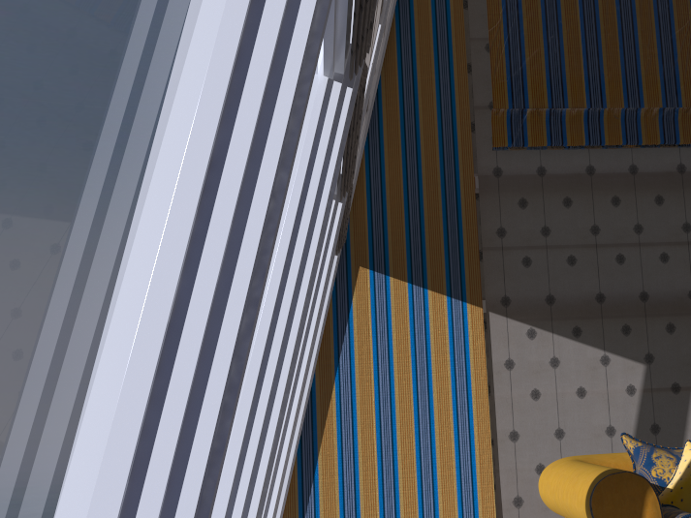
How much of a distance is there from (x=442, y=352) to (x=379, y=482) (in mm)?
936

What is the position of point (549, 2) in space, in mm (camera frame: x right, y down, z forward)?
(1418, -1788, 5977)

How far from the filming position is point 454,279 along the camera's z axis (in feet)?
18.8

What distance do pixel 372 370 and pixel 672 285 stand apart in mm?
2157

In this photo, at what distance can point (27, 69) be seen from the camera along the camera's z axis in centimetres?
2249

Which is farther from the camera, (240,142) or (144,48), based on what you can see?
(144,48)

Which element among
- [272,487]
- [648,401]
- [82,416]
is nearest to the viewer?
[82,416]

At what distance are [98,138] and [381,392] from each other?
1791cm

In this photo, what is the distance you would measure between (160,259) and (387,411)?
460 cm

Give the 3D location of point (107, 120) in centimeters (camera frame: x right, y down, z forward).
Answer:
(-591, -343, 2204)

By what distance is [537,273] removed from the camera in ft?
19.0

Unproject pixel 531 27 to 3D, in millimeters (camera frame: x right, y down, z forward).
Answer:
(1288, -1601, 5940)

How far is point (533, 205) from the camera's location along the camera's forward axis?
5870 millimetres

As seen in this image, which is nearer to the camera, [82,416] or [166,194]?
[82,416]

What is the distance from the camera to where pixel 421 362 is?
563 cm

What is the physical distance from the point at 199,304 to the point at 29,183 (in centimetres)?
2190

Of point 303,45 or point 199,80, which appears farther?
point 199,80

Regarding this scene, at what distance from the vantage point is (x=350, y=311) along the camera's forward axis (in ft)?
18.6

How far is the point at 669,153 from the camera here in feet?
19.6

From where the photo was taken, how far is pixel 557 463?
4309 mm

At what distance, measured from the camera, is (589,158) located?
5946 millimetres

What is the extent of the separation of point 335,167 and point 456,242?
3.13m

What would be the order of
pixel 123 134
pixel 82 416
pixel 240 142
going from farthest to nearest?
pixel 123 134
pixel 82 416
pixel 240 142
